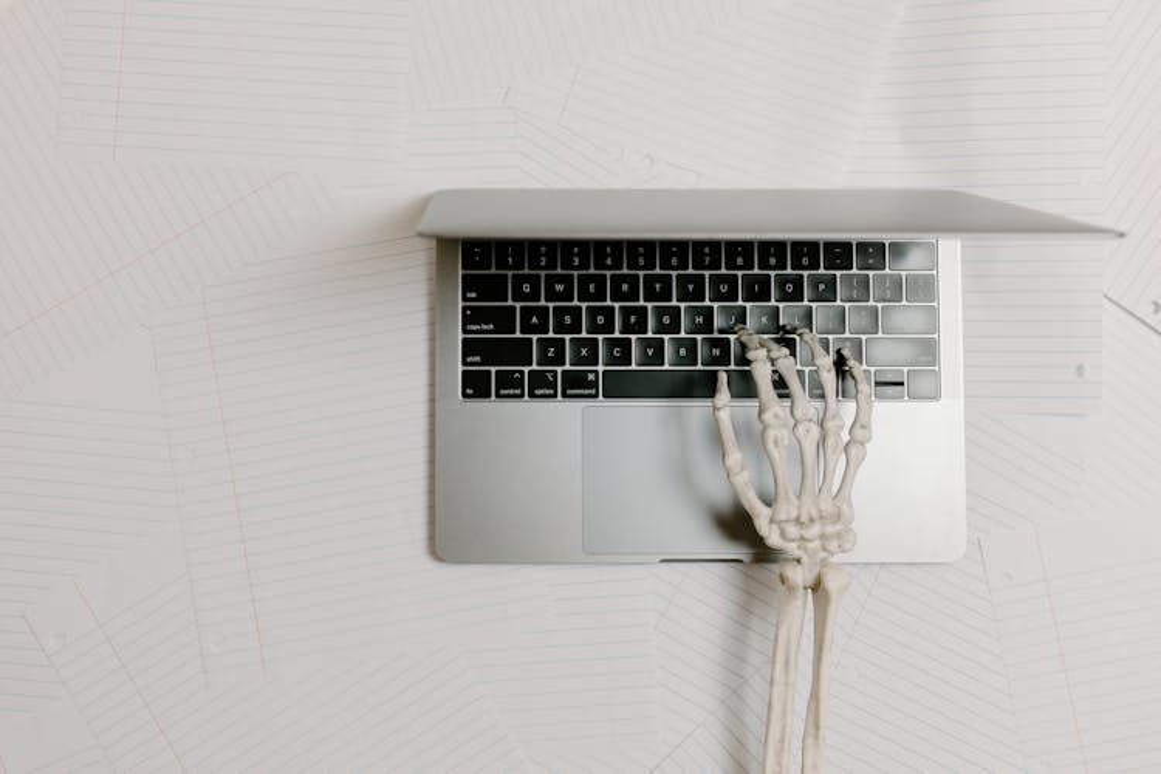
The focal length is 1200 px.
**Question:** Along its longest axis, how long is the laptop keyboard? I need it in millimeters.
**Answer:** 260 mm.

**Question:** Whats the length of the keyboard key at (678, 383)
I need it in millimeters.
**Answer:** 100 mm.

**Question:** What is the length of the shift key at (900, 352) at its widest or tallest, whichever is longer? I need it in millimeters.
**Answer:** 37 mm.

